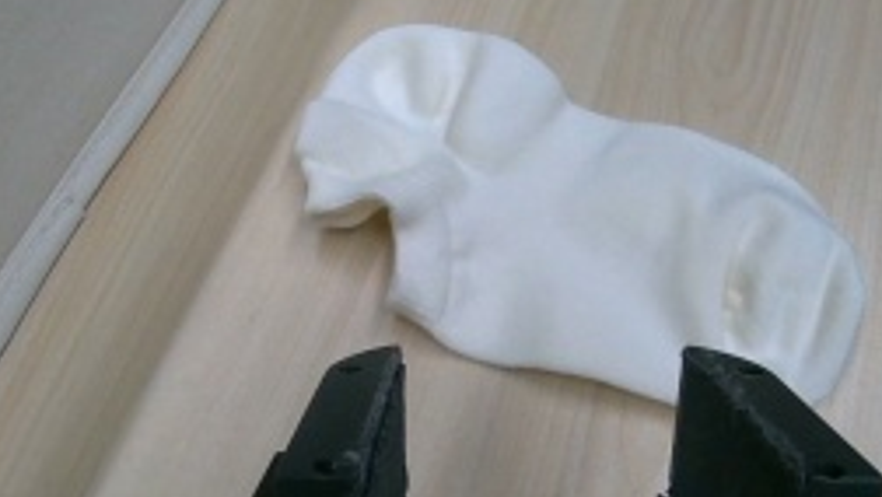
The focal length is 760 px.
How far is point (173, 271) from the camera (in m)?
0.19
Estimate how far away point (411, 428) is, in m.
0.18
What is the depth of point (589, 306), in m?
0.19
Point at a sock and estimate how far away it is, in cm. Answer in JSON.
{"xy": [575, 253], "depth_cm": 19.9}
